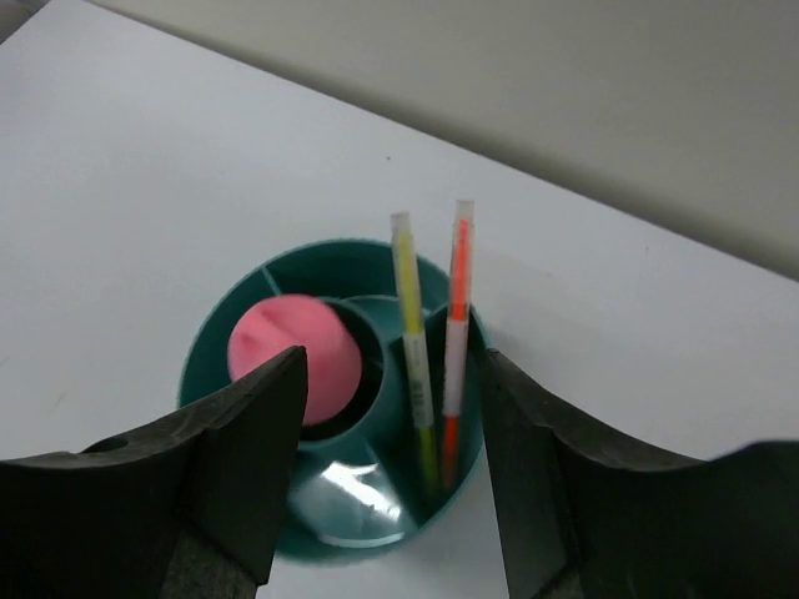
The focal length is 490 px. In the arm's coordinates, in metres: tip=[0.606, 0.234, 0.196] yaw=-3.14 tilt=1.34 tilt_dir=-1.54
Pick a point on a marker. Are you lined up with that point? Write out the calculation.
Marker: at (453, 404)
Going straight down, the gripper lands at: (420, 413)
Error right in the image ≈ 0.014 m
Error up in the image ≈ 0.005 m
Image right, in the arm's axes = (cos(yaw), sin(yaw)) = (cos(-3.14), sin(-3.14)) = (-1.000, -0.002)
Image up, in the arm's axes = (-sin(yaw), cos(yaw)) = (0.002, -1.000)
Move = error right × image right + error up × image up = 0.014 × (-1.000, -0.002) + 0.005 × (0.002, -1.000) = (-0.014, -0.005) m
New position = tip + move = (0.606, 0.234) + (-0.014, -0.005) = (0.592, 0.229) m
Length of the move = √((-0.014)² + (-0.005)²) = 0.015 m
Lined up (within 0.02 m)? 0.015 < 0.02, so yes
